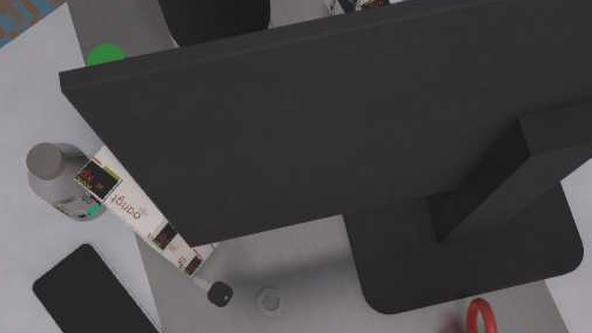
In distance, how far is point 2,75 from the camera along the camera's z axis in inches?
28.18

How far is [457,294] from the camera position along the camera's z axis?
63.2 cm

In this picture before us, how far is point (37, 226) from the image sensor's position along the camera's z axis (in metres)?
0.67

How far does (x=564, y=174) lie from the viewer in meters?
0.46

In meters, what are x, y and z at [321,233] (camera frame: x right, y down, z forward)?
(0.025, 0.067, 0.661)

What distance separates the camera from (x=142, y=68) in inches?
9.66

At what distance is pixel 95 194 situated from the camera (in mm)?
470

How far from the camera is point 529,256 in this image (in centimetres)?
64.3

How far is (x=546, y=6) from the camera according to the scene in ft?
0.88

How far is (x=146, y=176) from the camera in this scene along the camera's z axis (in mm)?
352
